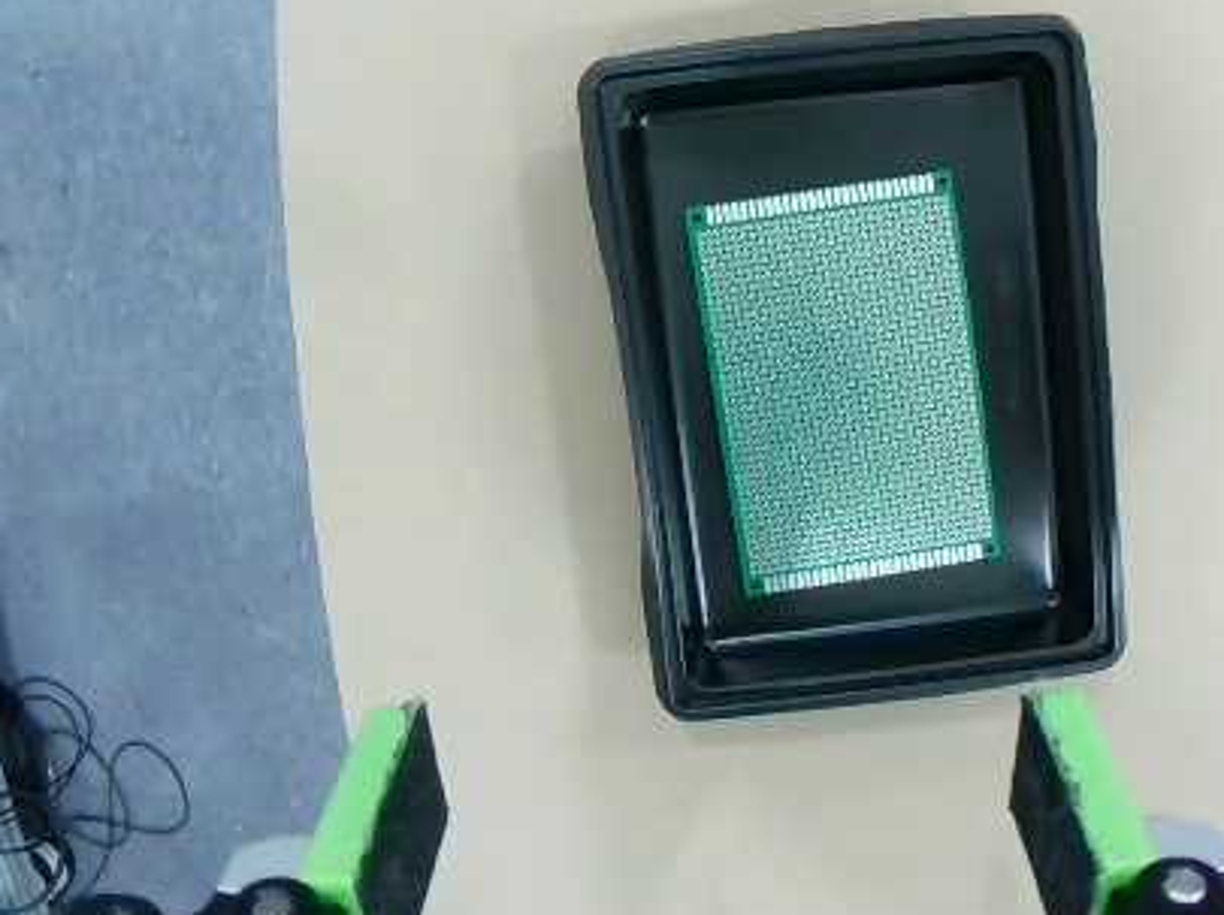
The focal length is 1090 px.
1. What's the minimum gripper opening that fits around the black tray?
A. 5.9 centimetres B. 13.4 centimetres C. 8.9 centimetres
B. 13.4 centimetres
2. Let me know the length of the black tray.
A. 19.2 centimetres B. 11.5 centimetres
A. 19.2 centimetres
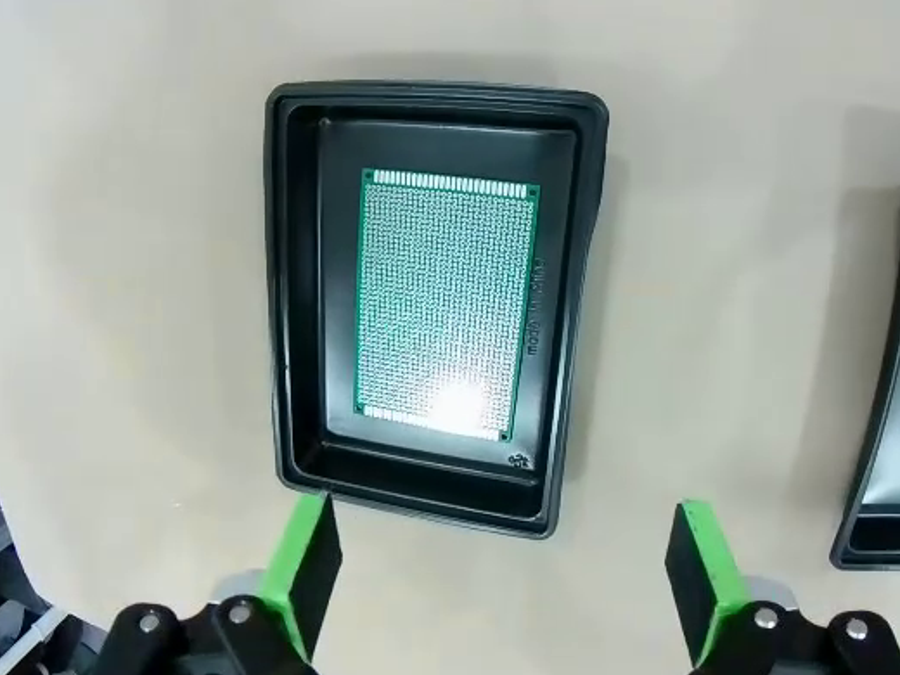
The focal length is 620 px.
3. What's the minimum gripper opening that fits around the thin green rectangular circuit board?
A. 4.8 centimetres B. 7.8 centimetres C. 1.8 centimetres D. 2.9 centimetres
B. 7.8 centimetres
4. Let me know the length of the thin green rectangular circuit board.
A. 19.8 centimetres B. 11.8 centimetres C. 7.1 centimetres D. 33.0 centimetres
B. 11.8 centimetres
